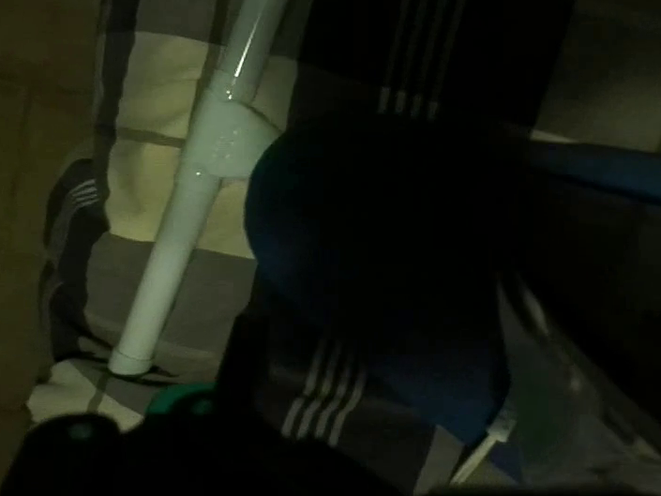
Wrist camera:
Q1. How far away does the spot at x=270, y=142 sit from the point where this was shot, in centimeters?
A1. ~45 centimeters

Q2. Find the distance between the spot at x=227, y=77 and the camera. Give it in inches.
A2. ~18 inches

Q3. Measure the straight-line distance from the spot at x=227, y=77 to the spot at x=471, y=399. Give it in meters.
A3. ~0.26 meters

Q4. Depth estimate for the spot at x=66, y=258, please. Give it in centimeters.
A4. ~57 centimeters

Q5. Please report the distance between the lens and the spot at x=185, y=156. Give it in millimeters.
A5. ~472 millimeters

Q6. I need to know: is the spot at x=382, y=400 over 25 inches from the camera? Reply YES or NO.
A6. NO

